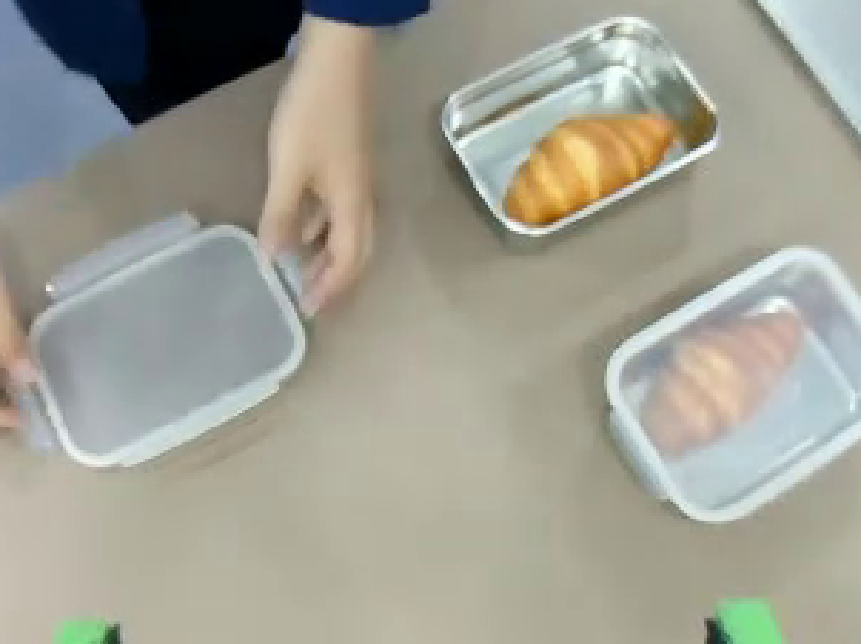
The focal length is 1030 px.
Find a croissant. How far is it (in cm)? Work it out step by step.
Position in the image: (583, 158)
Edge pixels: (565, 121), (602, 195)
Size in pixels = √((602 - 565)² + (195 - 121)²) = 83 px
Real size ≈ 5.9 cm
Depth = focal length × real size / size in pixels = 1030 × 5.9 / 83 = 73.2 cm
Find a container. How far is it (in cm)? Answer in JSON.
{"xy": [845, 386], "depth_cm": 69.7}
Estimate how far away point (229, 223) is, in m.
0.748
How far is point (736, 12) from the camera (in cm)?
80.6
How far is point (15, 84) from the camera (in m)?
1.821
